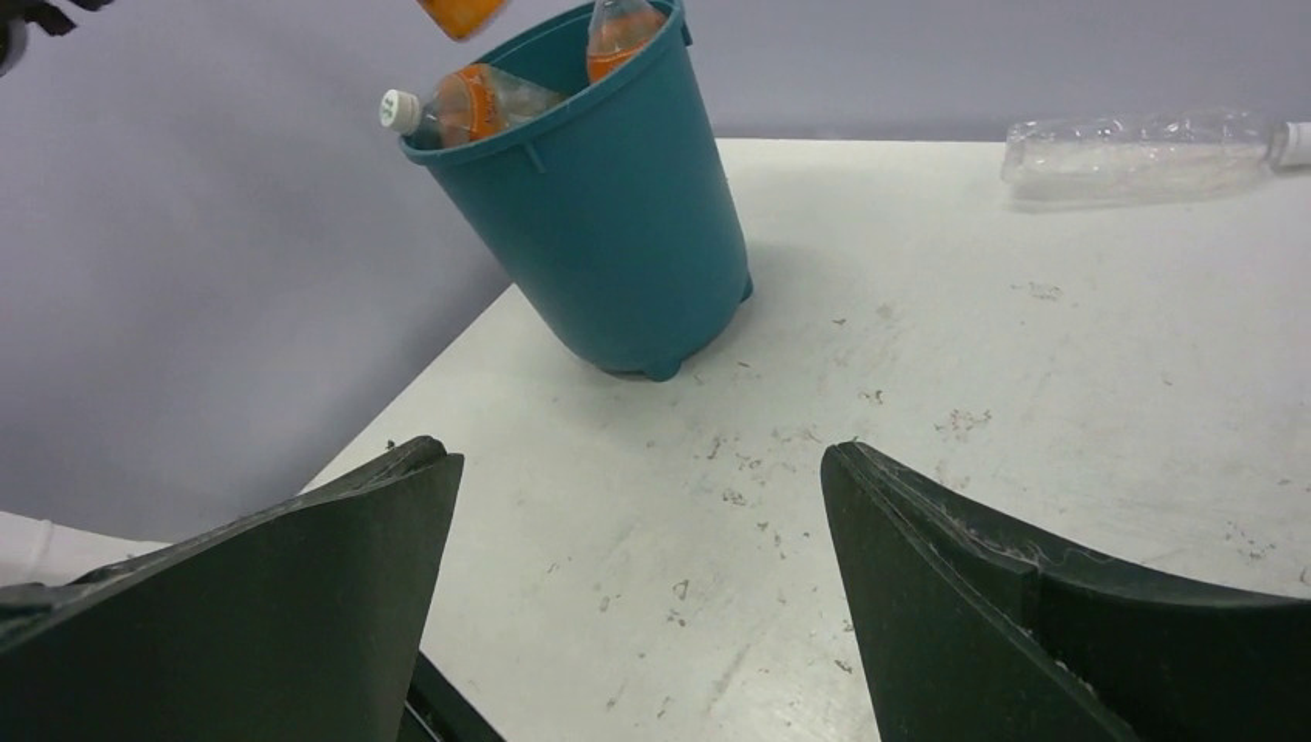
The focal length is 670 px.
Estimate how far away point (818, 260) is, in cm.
66.1
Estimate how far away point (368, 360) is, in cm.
80.4
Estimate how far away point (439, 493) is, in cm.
14.0
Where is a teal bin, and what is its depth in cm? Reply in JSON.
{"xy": [589, 194], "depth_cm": 48.0}
